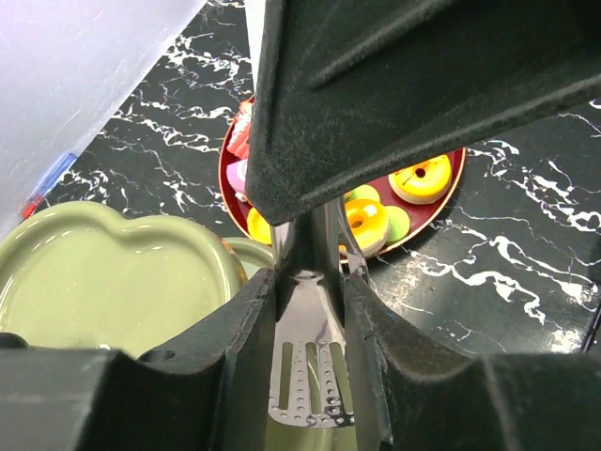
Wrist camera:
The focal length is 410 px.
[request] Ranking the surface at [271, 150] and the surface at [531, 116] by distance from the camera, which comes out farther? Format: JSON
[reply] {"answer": "surface at [271, 150]"}
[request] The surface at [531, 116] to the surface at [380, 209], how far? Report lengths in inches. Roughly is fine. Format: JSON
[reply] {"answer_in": 14}
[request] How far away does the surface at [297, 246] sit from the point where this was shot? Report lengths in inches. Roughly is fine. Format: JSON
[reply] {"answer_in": 5}
